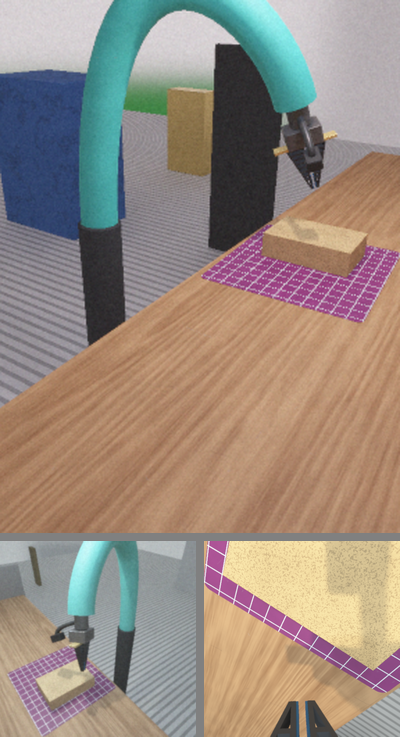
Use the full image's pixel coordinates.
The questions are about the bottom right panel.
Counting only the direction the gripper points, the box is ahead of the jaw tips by 1.9 inches.
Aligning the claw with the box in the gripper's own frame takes 1.3 inches to the right and 2.9 inches up.
